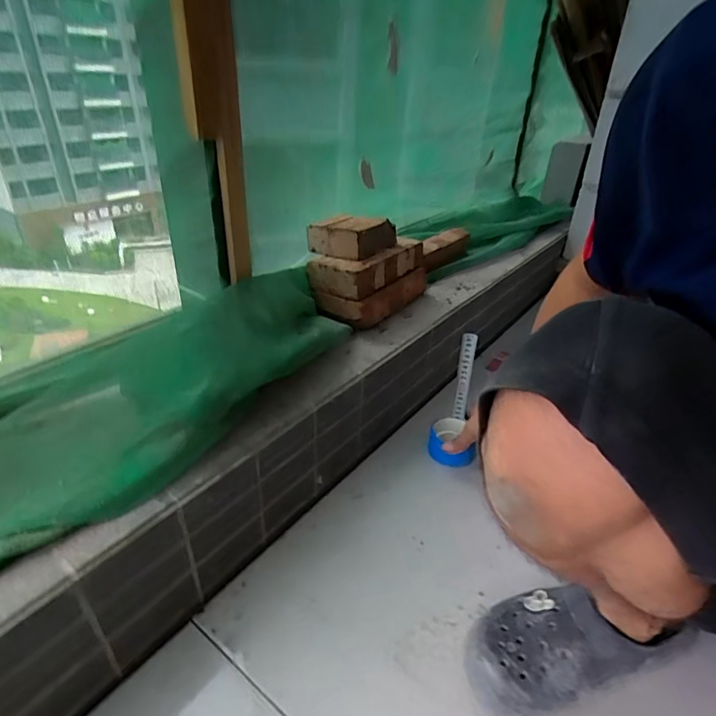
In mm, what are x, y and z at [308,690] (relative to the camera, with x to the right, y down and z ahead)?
(-49, 332, 469)

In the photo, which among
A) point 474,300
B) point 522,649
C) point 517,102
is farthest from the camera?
point 517,102

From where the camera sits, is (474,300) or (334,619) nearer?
(334,619)

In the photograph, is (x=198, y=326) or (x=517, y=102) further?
(x=517, y=102)

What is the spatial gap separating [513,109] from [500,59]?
118mm

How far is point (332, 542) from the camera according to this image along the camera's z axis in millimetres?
620

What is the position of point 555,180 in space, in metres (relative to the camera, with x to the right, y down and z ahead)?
(0.635, -0.571, 1.516)

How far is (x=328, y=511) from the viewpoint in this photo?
0.662 metres

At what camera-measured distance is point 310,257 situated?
0.797 metres

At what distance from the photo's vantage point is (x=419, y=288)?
0.886 metres

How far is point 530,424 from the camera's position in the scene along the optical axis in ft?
0.746

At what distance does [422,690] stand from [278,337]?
418 millimetres

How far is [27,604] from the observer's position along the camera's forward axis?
0.371m

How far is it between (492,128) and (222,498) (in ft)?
3.538

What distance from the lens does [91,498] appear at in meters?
0.435

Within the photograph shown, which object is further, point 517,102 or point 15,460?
point 517,102

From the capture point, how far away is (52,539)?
410 mm

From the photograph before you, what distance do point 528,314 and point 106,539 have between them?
3.855ft

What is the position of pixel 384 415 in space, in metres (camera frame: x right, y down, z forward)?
(0.043, 0.093, 0.763)

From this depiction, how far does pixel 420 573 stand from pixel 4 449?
0.491m

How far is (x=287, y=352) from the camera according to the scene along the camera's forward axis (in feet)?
1.862

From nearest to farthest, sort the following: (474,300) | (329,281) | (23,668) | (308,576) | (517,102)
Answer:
(23,668), (308,576), (329,281), (474,300), (517,102)

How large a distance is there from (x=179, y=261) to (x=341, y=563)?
44.4cm
